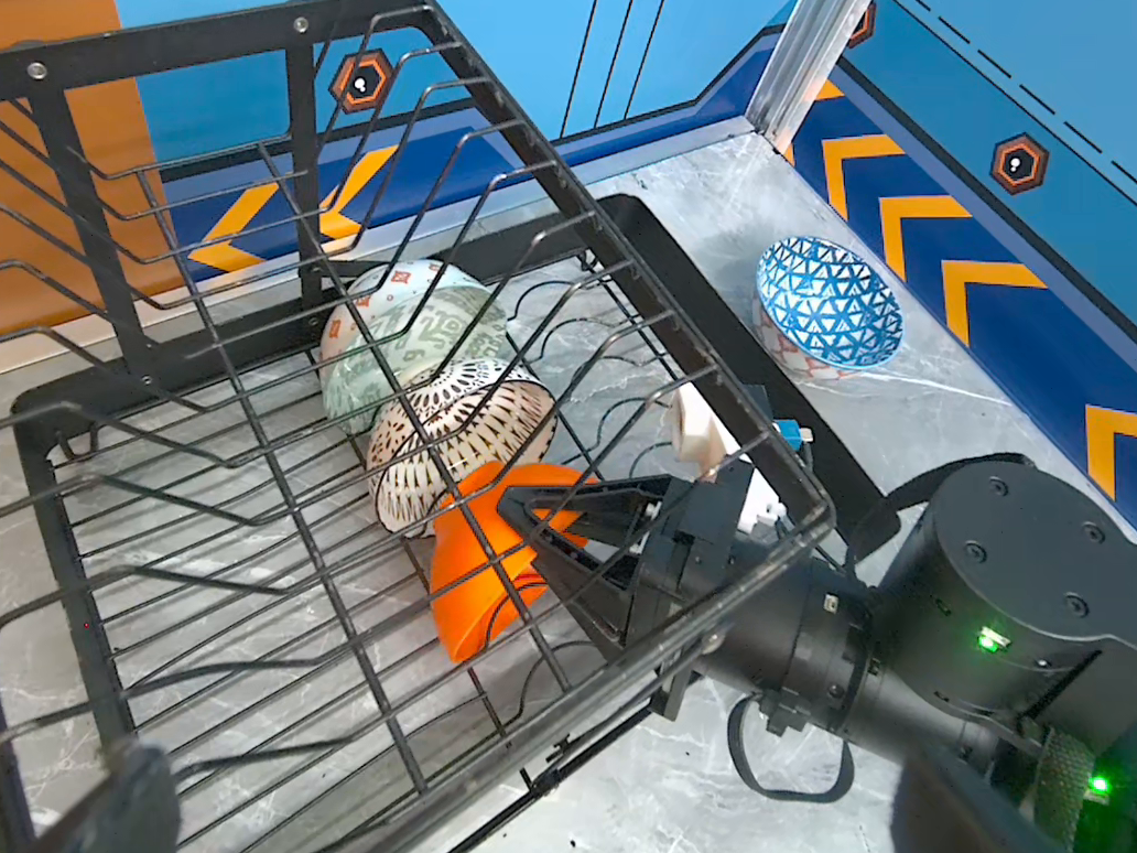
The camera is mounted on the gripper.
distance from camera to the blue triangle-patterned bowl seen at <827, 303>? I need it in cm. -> 60cm.
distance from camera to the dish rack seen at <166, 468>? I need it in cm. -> 43cm.
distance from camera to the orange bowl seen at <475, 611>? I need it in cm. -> 35cm.
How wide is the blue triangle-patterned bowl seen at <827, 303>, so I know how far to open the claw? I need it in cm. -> 10cm.
